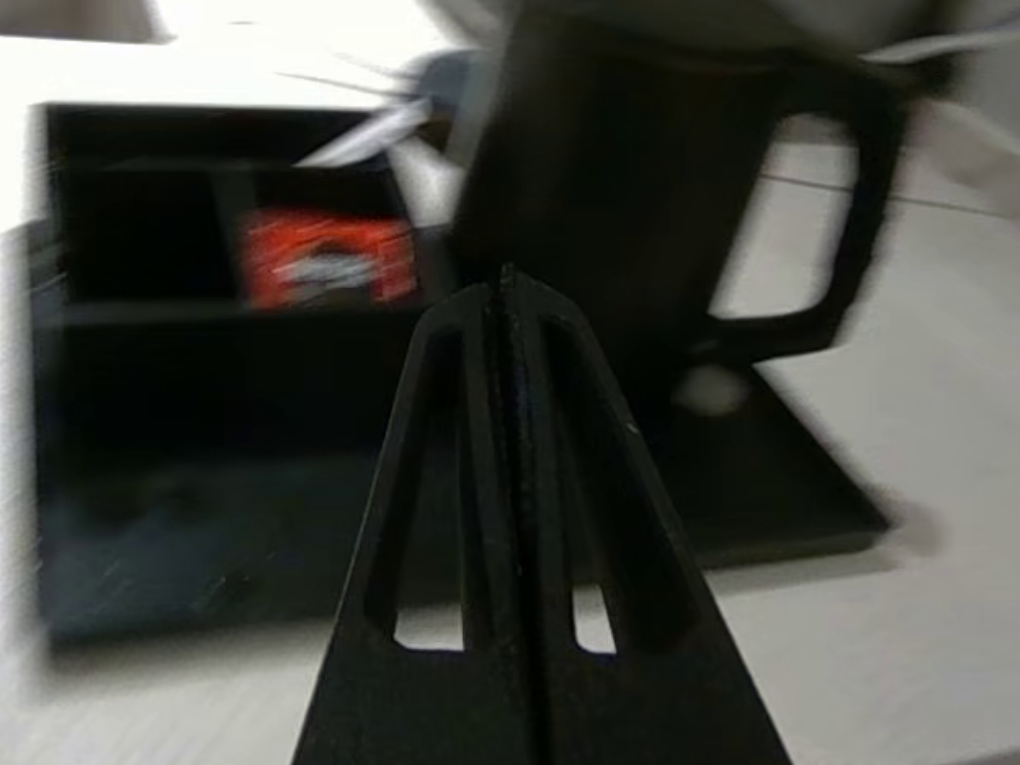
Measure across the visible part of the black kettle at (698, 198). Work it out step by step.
Real span ≈ 18.1 cm
Opposite edges: (465, 103), (869, 268)
Span in the image = sqrt((869 - 465)^2 + (268 - 103)^2) = 436 px
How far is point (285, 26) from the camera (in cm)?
77.7
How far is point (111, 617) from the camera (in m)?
0.341
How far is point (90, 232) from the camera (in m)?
0.442
